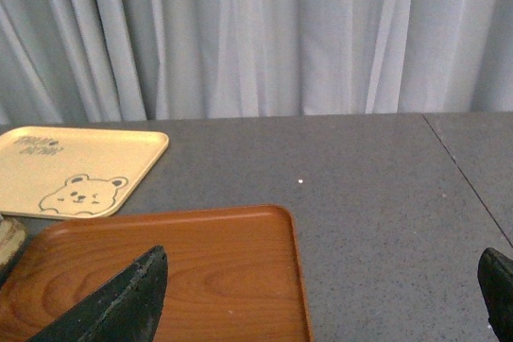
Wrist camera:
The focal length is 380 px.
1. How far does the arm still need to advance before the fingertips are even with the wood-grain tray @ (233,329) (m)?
0.149 m
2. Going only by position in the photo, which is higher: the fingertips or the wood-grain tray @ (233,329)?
the fingertips
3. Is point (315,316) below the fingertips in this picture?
yes
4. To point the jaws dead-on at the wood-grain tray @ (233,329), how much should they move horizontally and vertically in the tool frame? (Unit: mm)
62 mm left and 225 mm down
